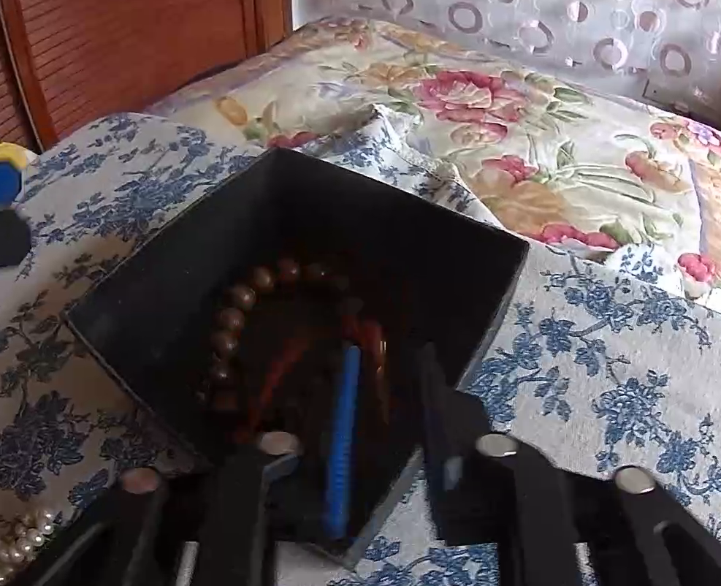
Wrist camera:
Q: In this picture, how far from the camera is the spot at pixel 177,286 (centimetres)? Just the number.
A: 18.6
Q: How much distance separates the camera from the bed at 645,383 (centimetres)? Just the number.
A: 17.9
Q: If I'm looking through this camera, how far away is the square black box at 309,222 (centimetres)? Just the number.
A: 21.3
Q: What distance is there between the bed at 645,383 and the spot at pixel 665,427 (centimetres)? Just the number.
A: 2.5
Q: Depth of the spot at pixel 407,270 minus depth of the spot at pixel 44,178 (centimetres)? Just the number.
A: -10.7
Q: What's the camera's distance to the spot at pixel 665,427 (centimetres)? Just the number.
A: 16.4
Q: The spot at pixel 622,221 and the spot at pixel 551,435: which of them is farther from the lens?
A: spot at pixel 622,221
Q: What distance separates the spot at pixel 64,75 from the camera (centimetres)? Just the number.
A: 69.2
